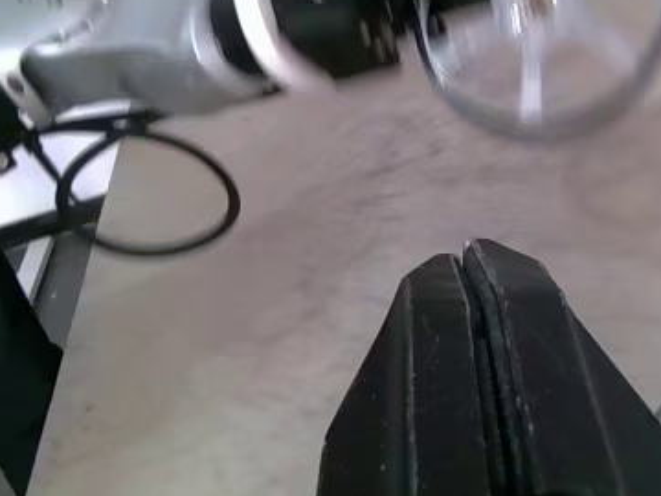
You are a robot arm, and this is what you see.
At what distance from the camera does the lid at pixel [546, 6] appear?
roughly 22.0cm

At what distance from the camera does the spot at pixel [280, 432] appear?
roughly 28.3cm

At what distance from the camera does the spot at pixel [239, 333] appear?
roughly 33.0cm

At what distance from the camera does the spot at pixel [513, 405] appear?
roughly 6.5cm

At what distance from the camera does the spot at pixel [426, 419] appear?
roughly 6.4cm

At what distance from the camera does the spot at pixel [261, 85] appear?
roughly 28.8cm

